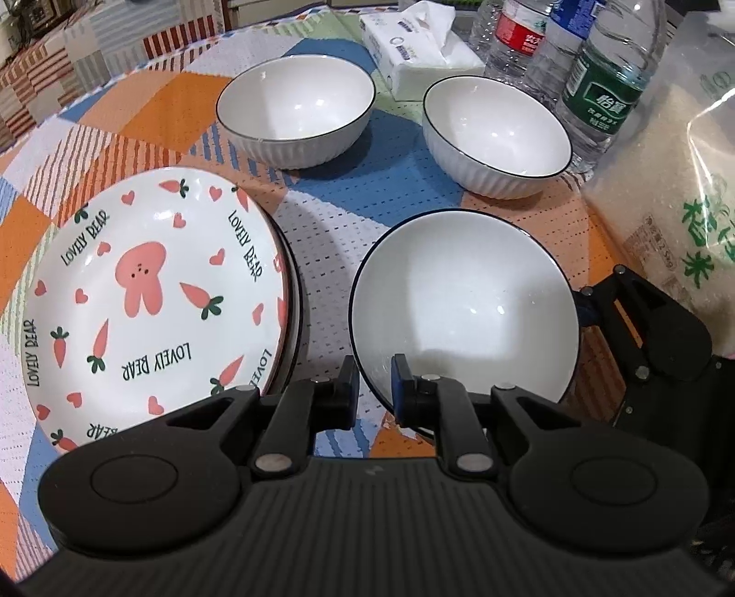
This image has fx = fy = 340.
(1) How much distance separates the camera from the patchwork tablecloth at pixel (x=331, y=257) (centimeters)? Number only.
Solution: 23.2
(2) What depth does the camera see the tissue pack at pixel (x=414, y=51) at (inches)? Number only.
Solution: 10.6
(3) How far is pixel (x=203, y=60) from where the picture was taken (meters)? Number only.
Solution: 0.341
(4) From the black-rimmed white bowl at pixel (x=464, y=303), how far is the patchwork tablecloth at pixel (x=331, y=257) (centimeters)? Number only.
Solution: 9.4
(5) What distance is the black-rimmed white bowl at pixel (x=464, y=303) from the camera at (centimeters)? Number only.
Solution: 19.5
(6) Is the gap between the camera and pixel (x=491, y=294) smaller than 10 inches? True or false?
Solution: True.
